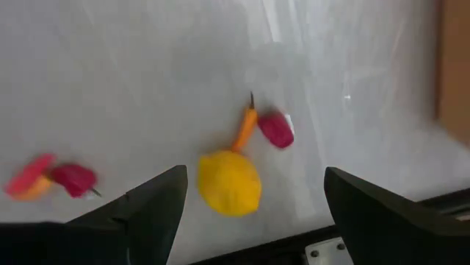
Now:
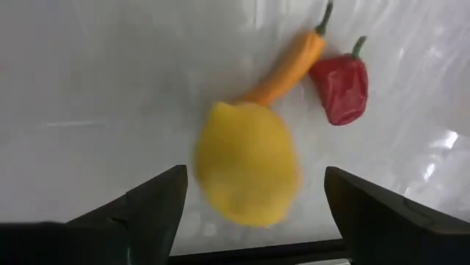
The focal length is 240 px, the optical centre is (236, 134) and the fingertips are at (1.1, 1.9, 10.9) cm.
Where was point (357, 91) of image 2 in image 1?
[283, 130]
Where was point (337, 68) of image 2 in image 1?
[266, 122]
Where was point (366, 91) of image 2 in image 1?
[289, 128]
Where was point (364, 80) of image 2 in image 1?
[284, 124]
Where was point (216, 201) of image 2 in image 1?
[214, 206]
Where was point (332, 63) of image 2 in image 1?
[263, 120]
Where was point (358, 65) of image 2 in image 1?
[275, 118]
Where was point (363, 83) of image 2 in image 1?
[283, 125]
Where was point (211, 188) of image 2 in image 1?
[208, 200]
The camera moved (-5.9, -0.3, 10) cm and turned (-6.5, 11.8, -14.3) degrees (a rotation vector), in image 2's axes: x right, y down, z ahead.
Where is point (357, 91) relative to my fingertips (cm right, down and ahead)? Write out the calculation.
Match in image 1: (283, 130)
Lens distortion: small
With the camera's turn undone = (283, 130) rotated by (6.5, -11.8, 14.3) degrees = (236, 109)
Parallax in x = 236 − 357 = -121 px
Pixels from centre = 236 − 236 = 0 px
Depth = (focal length × move right − pixels from centre × move ahead) ÷ parallax = (240 × (-5.9) − 0 × 10) ÷ (-121) = (-1416 − 0) ÷ (-121) = -1416 ÷ (-121) = 11.7 cm
Right of the camera = (x − centre x) × depth ÷ focal length = (357 − 236) × 11.7 ÷ 240 = 5.9 cm
Down from the camera = (y − centre y) × depth ÷ focal length = (91 − 134) × 11.7 ÷ 240 = -2.1 cm
From the fingertips = (right, down, depth) − fingertips = (5.9, -2.1, 11.7) − (1.1, 1.9, 10.9) = (4.8, -4.0, 0.8) cm
If I closed now, would that point be between the fingertips? no
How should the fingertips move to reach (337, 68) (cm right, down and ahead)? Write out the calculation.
Match in image 1: (266, 122)
Lens distortion: small
With the camera's turn undone = (266, 122) rotated by (6.5, -11.8, 14.3) degrees = (222, 96)
Parallax in x = 222 − 337 = -115 px
Pixels from centre = 222 − 236 = -14 px
Depth = (focal length × move right − pixels from centre × move ahead) ÷ parallax = (240 × (-5.9) − (-14) × 10) ÷ (-115) = (-1416 − (-140)) ÷ (-115) = -1276 ÷ (-115) = 11.1 cm
Right of the camera = (x − centre x) × depth ÷ focal length = (337 − 236) × 11.1 ÷ 240 = 4.7 cm
Down from the camera = (y − centre y) × depth ÷ focal length = (68 − 134) × 11.1 ÷ 240 = -3.1 cm
From the fingertips = (right, down, depth) − fingertips = (4.7, -3.1, 11.1) − (1.1, 1.9, 10.9) = (3.6, -5.0, 0.2) cm
If I closed now, would that point be between the fingertips? no
